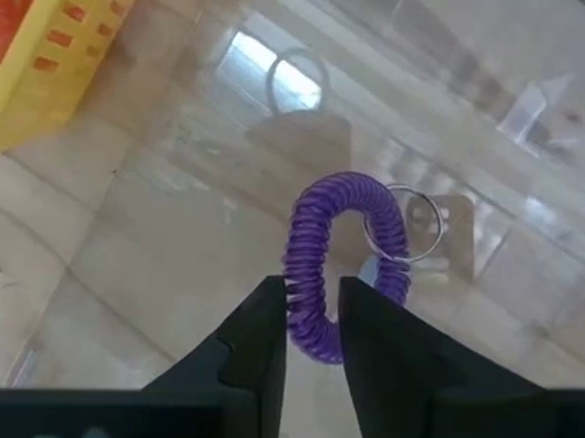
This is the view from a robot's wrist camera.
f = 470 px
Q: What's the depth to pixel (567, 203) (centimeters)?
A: 14.8 cm
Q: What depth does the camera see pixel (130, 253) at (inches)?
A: 6.0 in
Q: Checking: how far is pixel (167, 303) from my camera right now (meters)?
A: 0.154 m
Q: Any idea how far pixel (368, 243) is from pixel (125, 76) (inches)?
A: 3.7 in
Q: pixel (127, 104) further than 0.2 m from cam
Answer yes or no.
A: no
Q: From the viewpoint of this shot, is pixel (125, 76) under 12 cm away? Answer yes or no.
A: no
